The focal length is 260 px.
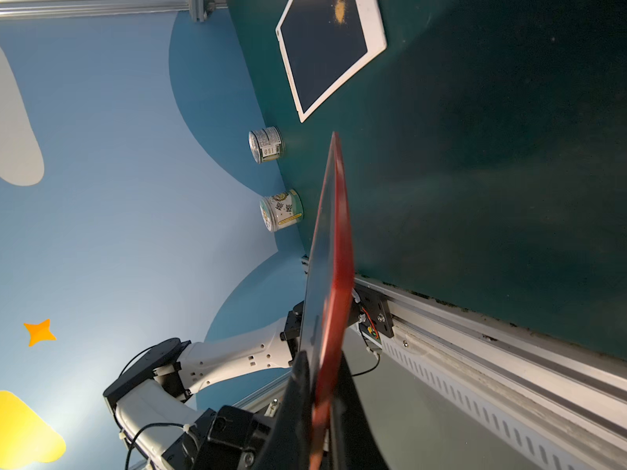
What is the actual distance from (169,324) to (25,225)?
0.37 metres

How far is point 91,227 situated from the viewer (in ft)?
2.03

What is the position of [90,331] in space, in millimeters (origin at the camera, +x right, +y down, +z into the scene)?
(-523, 210, 631)

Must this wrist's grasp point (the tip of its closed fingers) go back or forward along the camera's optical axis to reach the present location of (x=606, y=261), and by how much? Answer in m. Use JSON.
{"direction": "forward", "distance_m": 0.066}

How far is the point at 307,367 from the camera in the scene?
0.09 metres

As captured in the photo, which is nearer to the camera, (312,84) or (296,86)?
(312,84)

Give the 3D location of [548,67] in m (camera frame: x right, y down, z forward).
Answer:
(0.143, -0.095, 0.155)

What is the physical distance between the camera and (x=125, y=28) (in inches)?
24.48

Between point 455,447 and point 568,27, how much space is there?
44.7 centimetres

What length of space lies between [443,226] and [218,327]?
65.1 centimetres

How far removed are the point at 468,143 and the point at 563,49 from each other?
0.08 meters

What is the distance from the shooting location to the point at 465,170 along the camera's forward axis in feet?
0.74

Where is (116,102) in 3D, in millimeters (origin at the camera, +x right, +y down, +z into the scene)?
(-476, -300, 624)

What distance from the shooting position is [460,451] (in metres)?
0.37

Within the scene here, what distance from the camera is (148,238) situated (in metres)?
0.66

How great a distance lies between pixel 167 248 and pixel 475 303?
67.6 centimetres

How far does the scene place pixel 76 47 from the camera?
59.1 cm

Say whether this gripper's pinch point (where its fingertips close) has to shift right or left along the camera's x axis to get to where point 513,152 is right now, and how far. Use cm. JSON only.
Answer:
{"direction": "right", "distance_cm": 14.4}

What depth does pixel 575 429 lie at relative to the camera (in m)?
0.22

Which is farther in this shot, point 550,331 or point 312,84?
point 312,84

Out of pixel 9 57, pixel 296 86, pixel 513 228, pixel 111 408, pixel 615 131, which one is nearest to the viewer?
pixel 615 131

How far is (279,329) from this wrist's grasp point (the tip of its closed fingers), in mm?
374

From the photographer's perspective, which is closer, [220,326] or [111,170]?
[111,170]

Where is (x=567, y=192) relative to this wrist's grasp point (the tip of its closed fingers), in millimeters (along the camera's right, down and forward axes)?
(163, -72, 71)

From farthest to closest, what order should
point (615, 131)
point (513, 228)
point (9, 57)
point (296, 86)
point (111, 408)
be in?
1. point (9, 57)
2. point (296, 86)
3. point (111, 408)
4. point (513, 228)
5. point (615, 131)

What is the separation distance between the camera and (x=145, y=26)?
63.5 centimetres

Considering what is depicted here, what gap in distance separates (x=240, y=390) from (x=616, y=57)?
85.7 cm
